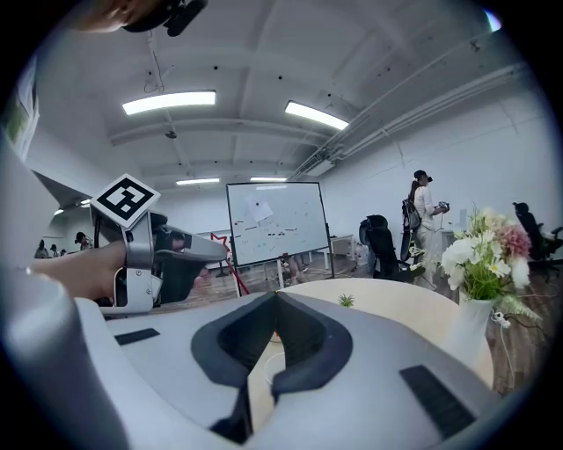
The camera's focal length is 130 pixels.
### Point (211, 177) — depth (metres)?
3.763 metres

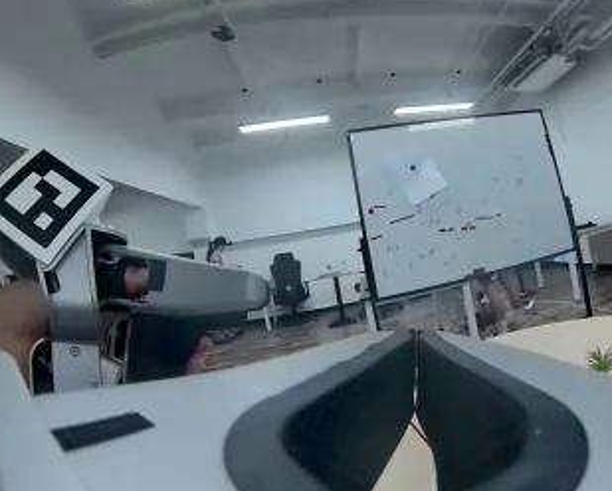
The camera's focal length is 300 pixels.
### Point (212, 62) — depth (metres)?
3.292 metres

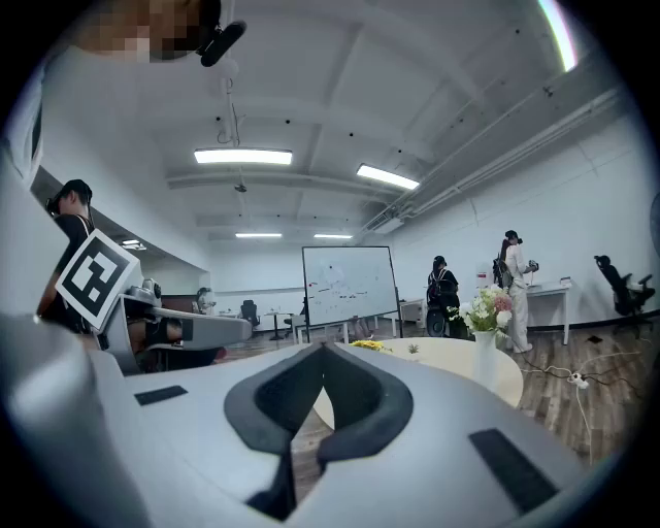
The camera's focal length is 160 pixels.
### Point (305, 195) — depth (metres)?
3.384 metres

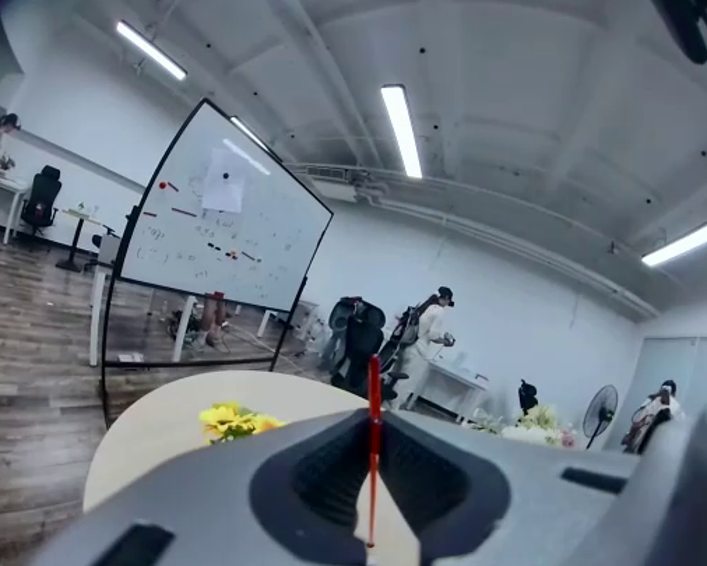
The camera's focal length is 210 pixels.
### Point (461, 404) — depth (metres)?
2.524 metres

